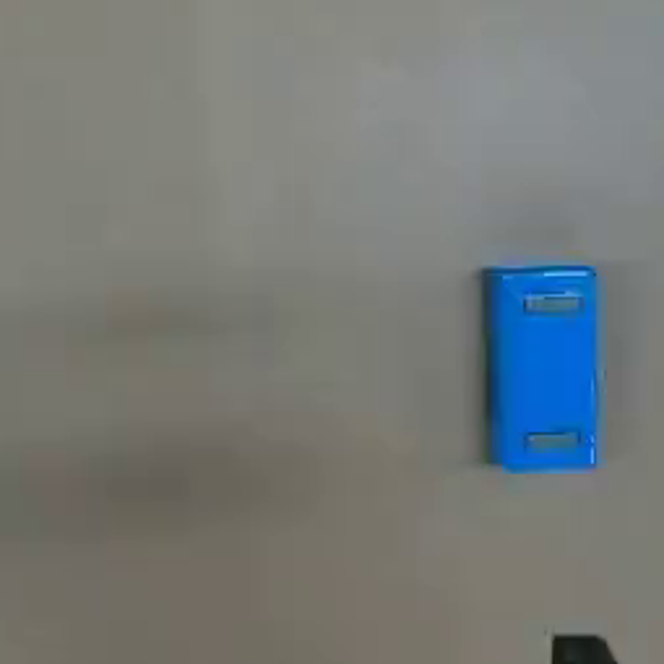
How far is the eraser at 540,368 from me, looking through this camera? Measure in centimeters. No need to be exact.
Roughly 53 centimeters.
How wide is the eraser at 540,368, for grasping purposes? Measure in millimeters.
It measures about 61 millimeters.
